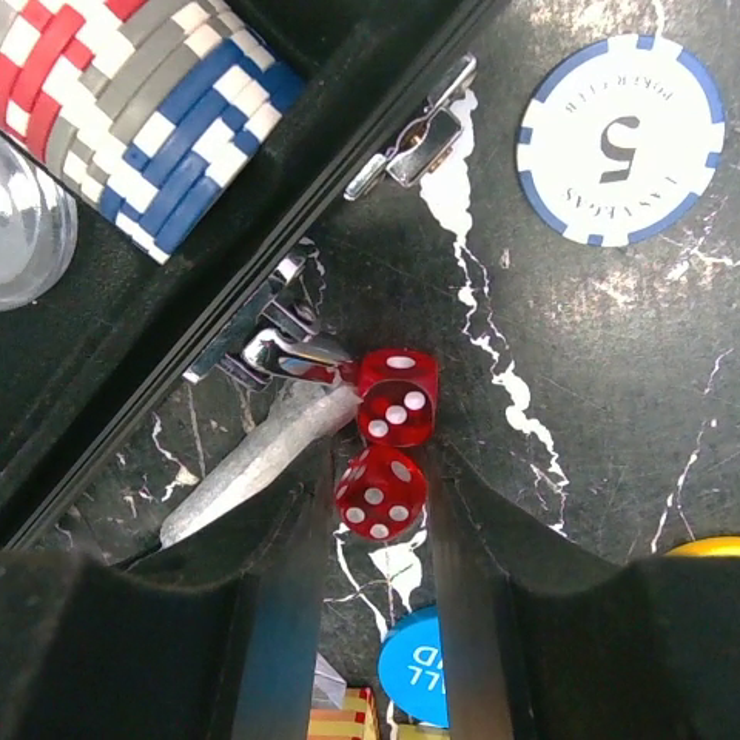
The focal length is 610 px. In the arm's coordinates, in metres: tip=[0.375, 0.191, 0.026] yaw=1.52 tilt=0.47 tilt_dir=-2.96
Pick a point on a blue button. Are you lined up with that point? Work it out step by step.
Blue button: at (410, 659)
Going straight down, the gripper lands at: (380, 456)
Gap right in the picture ≈ 0.009 m
Gap up in the picture ≈ -0.075 m
Picture right, in the arm's axes = (cos(yaw), sin(yaw)) = (cos(1.52), sin(1.52)) = (0.051, 0.999)
Picture up, in the arm's axes = (-sin(yaw), cos(yaw)) = (-0.999, 0.051)
Move = gap right × picture right + gap up × picture up = 0.009 × (0.051, 0.999) + (-0.075) × (-0.999, 0.051) = (0.075, 0.005) m
Target = tip + move = (0.375, 0.191) + (0.075, 0.005) = (0.450, 0.196) m
Length of the move = √(0.075² + 0.005²) = 0.075 m
Lined up (within 0.02 m)? 0.075 ≥ 0.02, so no
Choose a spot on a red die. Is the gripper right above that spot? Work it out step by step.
Red die: at (396, 378)
Going straight down, the gripper lands at: (380, 456)
Gap right in the picture ≈ 0.005 m
Gap up in the picture ≈ 0.024 m
Picture right, in the arm's axes = (cos(yaw), sin(yaw)) = (cos(1.52), sin(1.52)) = (0.051, 0.999)
Picture up, in the arm's axes = (-sin(yaw), cos(yaw)) = (-0.999, 0.051)
Move = gap right × picture right + gap up × picture up = 0.005 × (0.051, 0.999) + 0.024 × (-0.999, 0.051) = (-0.024, 0.006) m
Target = tip + move = (0.375, 0.191) + (-0.024, 0.006) = (0.351, 0.197) m
Length of the move = √((-0.024)² + 0.006²) = 0.025 m
Lined up (within 0.02 m)? 0.025 ≥ 0.02, so no
